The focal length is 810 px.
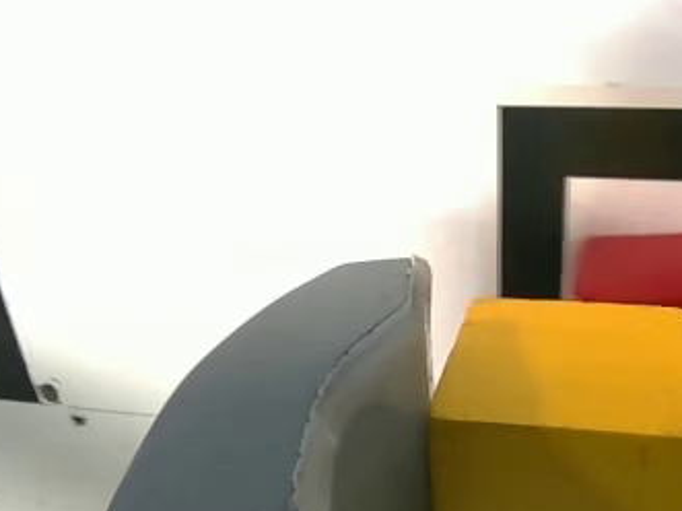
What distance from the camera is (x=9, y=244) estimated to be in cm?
27.7

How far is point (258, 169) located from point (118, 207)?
0.164ft

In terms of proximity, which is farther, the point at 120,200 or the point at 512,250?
the point at 120,200

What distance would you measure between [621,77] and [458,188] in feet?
0.17

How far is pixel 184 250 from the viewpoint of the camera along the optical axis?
0.842ft

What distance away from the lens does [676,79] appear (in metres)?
0.19

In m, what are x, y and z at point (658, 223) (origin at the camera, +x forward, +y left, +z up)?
(0.206, -0.084, 0.009)

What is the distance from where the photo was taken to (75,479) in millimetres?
316

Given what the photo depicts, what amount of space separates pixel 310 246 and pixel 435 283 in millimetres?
39

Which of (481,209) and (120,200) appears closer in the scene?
(481,209)

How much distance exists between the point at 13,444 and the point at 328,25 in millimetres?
209

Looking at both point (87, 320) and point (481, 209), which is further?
point (87, 320)

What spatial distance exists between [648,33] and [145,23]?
0.13m

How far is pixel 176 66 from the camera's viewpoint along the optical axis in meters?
0.23

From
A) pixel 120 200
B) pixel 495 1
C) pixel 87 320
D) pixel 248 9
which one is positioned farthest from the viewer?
pixel 87 320

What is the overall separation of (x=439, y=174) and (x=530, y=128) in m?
0.03

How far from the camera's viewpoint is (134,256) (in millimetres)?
263

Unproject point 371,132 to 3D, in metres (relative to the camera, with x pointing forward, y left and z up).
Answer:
(0.222, -0.009, 0.033)

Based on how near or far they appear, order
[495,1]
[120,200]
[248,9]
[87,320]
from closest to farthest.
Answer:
1. [495,1]
2. [248,9]
3. [120,200]
4. [87,320]

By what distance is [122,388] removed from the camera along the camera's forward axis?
28.9cm

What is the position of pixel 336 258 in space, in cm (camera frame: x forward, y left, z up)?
(24.1, 0.1, -0.1)

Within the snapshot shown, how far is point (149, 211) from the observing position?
0.835ft

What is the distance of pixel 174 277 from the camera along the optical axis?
262 millimetres
